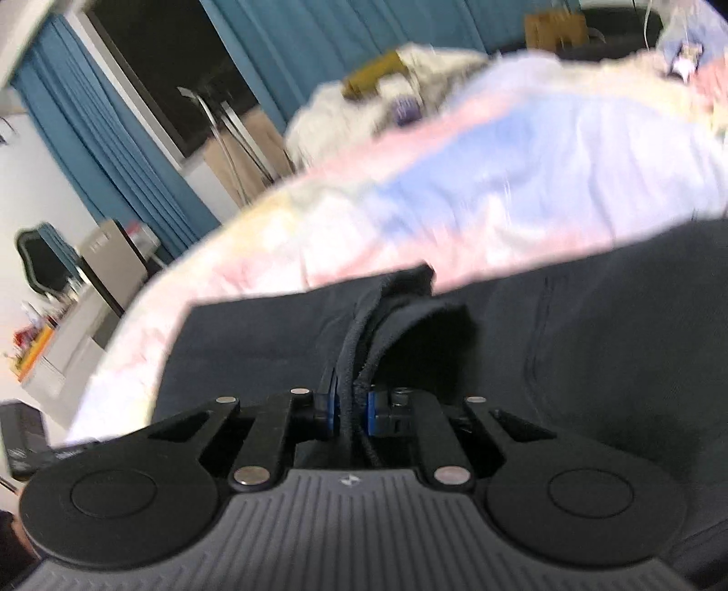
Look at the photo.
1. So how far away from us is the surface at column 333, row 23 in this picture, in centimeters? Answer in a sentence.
The surface at column 333, row 23 lies at roughly 121cm from the camera.
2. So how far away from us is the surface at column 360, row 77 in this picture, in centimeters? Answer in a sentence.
The surface at column 360, row 77 lies at roughly 109cm from the camera.
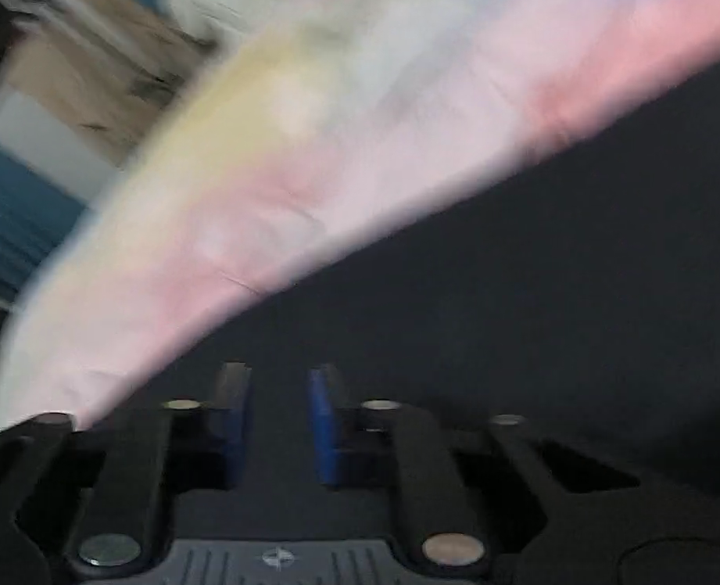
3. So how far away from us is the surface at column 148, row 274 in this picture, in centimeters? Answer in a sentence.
The surface at column 148, row 274 lies at roughly 54cm from the camera.
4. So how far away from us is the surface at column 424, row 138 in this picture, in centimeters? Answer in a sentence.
The surface at column 424, row 138 lies at roughly 33cm from the camera.
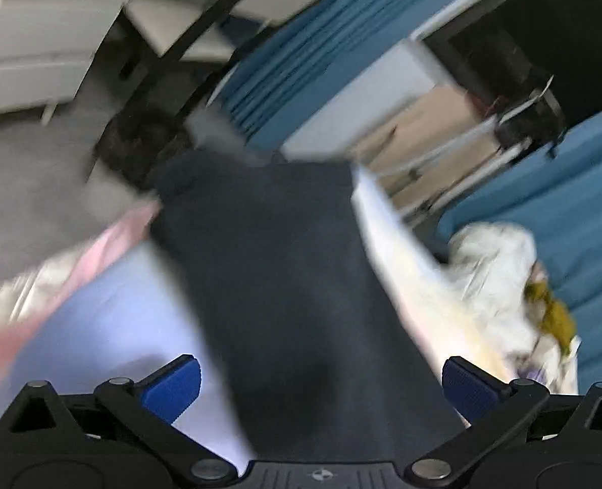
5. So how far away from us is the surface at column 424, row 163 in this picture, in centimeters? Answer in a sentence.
The surface at column 424, row 163 lies at roughly 140cm from the camera.
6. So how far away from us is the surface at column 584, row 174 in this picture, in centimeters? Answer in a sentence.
The surface at column 584, row 174 lies at roughly 120cm from the camera.
